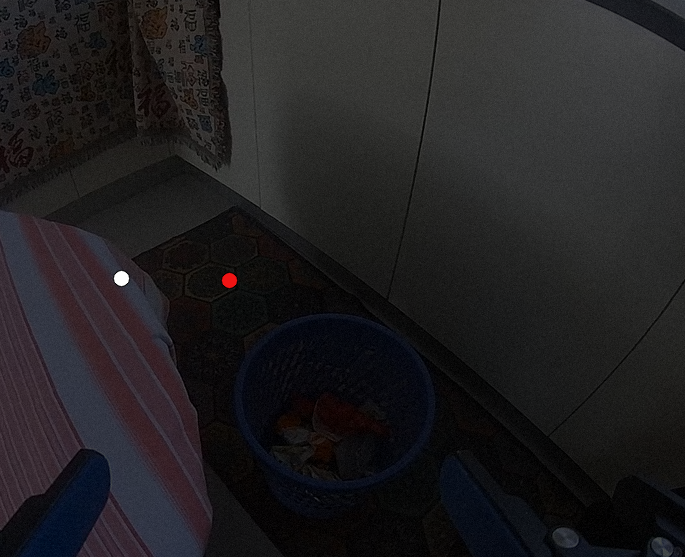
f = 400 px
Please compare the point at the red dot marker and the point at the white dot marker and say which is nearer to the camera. point at the white dot marker
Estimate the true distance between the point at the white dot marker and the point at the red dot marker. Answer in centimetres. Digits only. 65.1
